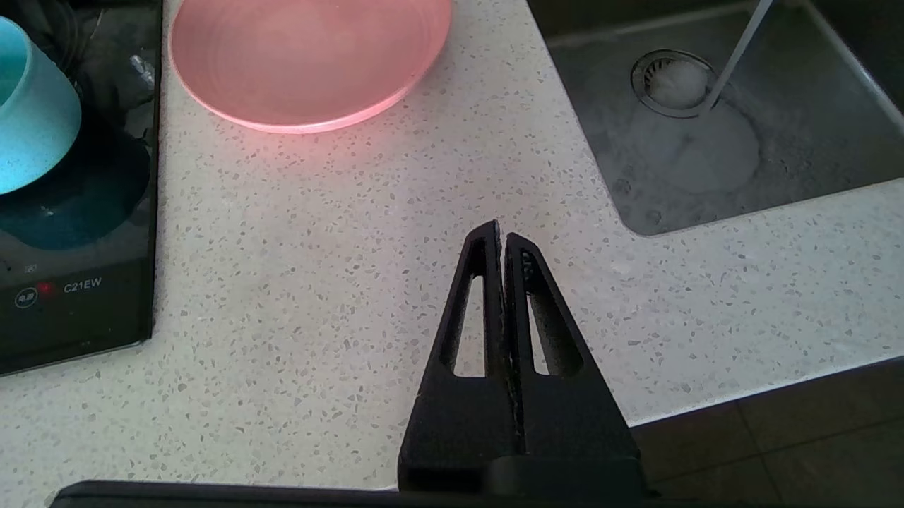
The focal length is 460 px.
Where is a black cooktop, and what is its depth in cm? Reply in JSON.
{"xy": [80, 217], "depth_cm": 29.8}
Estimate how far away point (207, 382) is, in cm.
25.5
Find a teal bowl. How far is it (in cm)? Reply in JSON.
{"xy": [39, 97], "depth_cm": 28.9}
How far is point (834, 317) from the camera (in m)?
0.258
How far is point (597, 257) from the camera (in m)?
0.275
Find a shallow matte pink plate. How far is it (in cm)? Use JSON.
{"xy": [296, 65], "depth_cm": 34.2}
